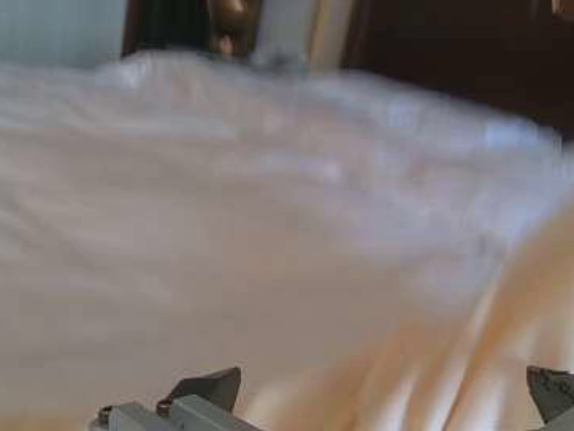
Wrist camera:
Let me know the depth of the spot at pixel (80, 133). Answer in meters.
0.984 meters.
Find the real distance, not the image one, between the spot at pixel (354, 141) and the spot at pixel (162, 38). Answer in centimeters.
282.4 centimeters.
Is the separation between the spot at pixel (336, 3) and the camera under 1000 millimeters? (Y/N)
N.
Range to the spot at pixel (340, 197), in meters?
0.904 meters.
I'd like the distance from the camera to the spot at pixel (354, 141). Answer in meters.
1.132 meters.
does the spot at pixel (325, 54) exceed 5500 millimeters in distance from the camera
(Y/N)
N.
